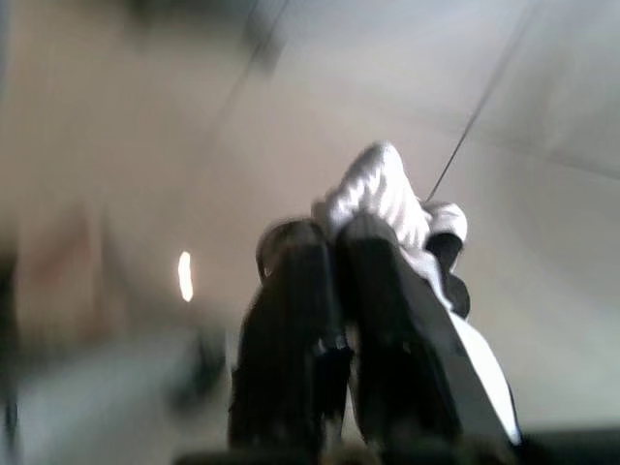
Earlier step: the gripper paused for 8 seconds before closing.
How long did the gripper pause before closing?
It paused for 8 seconds.
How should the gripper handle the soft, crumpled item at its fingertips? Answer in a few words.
Grip it gently but securely.
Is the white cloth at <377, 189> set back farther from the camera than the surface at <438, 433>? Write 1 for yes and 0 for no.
1
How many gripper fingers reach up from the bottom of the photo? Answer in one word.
Two
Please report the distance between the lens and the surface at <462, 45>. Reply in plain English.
Close to 73.9 cm.
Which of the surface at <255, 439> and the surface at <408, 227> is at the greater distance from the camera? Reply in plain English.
The surface at <408, 227> is more distant.
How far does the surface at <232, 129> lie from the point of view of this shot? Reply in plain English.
It's about 90.1 cm away.
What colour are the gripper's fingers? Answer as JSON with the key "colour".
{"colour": "black"}
